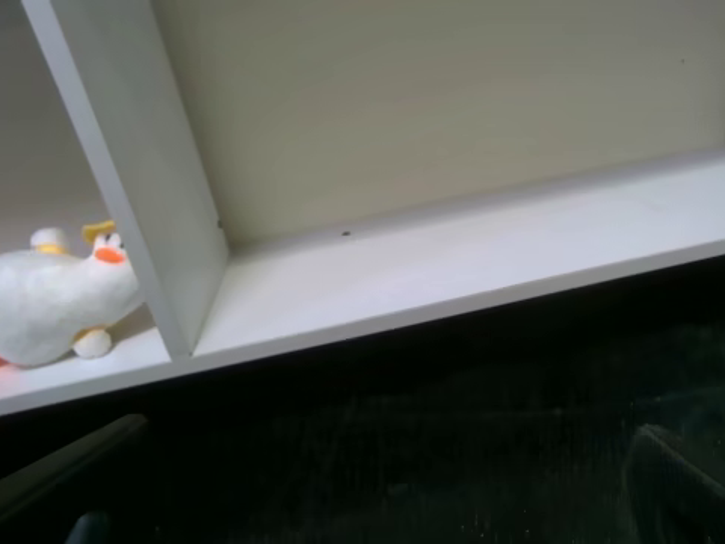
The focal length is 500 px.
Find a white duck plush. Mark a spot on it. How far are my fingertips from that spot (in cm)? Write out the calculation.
Where the fingertips would meet: at (393, 428), depth ≈ 9.9 cm
White duck plush: at (47, 296), depth ≈ 30.9 cm
Forward = object depth - fingertip depth = 30.9 - 9.9 = 21.0 cm
Right of the fingertips ≈ -21.6 cm
Down from the fingertips ≈ -1.8 cm
Distance = sqrt(forward^2 + right^2 + down^2) = sqrt(21.0^2 + (-21.6)^2 + (-1.8)^2) = 30.2 cm
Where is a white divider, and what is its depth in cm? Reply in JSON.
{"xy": [100, 40], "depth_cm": 27.4}
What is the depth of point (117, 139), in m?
0.268
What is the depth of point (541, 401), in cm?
34.4
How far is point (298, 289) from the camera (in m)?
0.370
